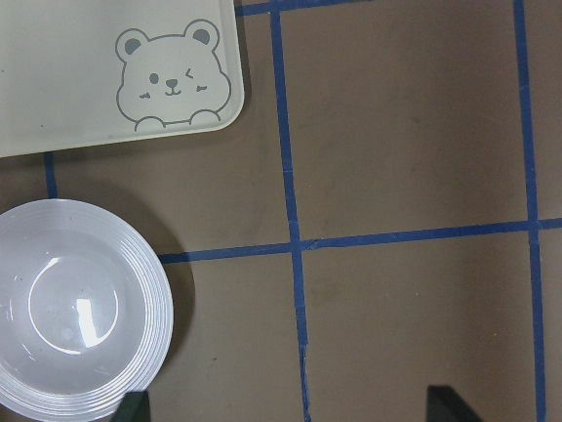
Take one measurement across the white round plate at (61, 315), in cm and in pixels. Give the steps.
Real size ~ 22.7 cm
Edge pixels: (42, 421), (84, 203)
Apparent size = sqrt((84 - 42)**2 + (421 - 203)**2) = 222 px
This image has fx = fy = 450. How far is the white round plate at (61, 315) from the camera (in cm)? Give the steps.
Distance = focal length * real size / apparent size = 450 * 22.7 / 222 = 46.0 cm
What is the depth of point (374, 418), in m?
0.479
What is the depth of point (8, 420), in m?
0.497
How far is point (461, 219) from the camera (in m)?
0.459
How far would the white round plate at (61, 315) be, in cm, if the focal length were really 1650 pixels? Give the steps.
Distance = focal length * real size / apparent size = 1650 * 22.7 / 222 = 168.7 cm
